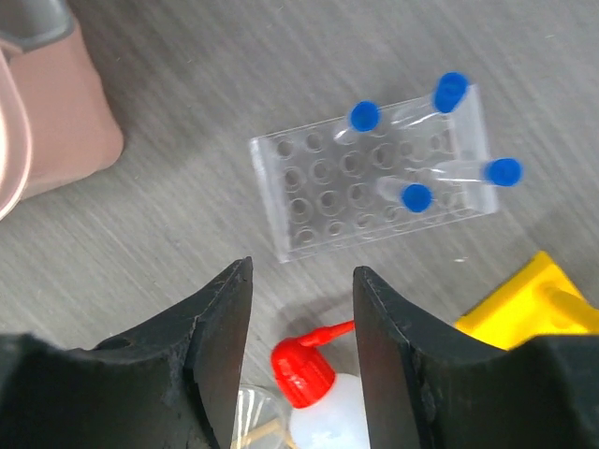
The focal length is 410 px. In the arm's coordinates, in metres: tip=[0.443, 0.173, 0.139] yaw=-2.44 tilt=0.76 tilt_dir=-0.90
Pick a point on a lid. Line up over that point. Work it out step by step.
Lid: pixel (299, 365)
Spot straight below the gripper: (298, 235)
Error right in the image ≈ 0.001 m
Error up in the image ≈ -0.079 m
Image right, in the arm's axes = (cos(yaw), sin(yaw)) = (cos(-2.44), sin(-2.44)) = (-0.764, -0.645)
Image up, in the arm's axes = (-sin(yaw), cos(yaw)) = (0.645, -0.764)
Move = error right × image right + error up × image up = 0.001 × (-0.764, -0.645) + (-0.079) × (0.645, -0.764) = (-0.052, 0.060) m
New position = tip + move = (0.443, 0.173) + (-0.052, 0.060) = (0.391, 0.233) m
Length of the move = √((-0.052)² + 0.060²) = 0.079 m
Lined up already (within 0.02 m)? 0.079 ≥ 0.02, so no
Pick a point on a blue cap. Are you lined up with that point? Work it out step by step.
Blue cap: pixel (451, 88)
Spot straight below the gripper: (298, 235)
Error right in the image ≈ 0.064 m
Error up in the image ≈ 0.073 m
Image right, in the arm's axes = (cos(yaw), sin(yaw)) = (cos(-2.44), sin(-2.44)) = (-0.764, -0.645)
Image up, in the arm's axes = (-sin(yaw), cos(yaw)) = (0.645, -0.764)
Move = error right × image right + error up × image up = 0.064 × (-0.764, -0.645) + 0.073 × (0.645, -0.764) = (-0.002, -0.097) m
New position = tip + move = (0.443, 0.173) + (-0.002, -0.097) = (0.441, 0.076) m
Length of the move = √((-0.002)² + (-0.097)²) = 0.097 m
Lined up (within 0.02 m)? 0.097 ≥ 0.02, so no
